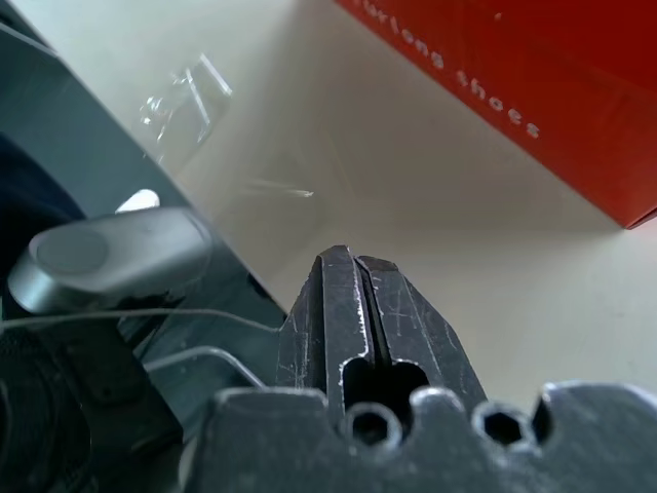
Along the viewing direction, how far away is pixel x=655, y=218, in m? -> Roughly 0.146m
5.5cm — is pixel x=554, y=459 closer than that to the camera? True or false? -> True
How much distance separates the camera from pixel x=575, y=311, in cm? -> Roughly 14.4cm
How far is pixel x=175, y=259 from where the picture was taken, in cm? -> Roughly 40.2cm
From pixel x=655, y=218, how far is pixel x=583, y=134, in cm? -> Roughly 4.9cm
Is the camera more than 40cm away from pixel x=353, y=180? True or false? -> False
